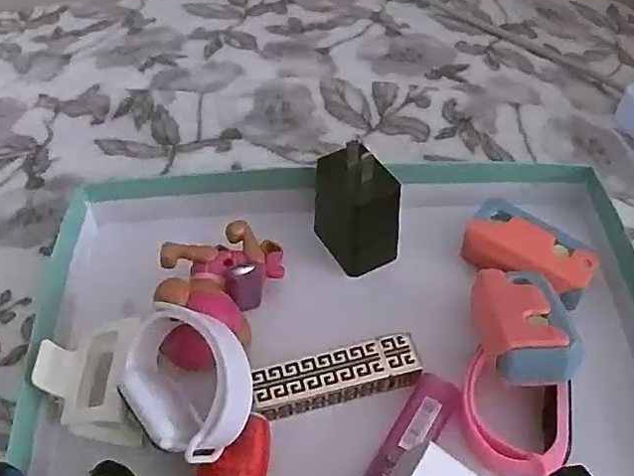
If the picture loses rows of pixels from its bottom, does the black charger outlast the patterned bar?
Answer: yes
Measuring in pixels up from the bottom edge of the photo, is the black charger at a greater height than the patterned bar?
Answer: yes
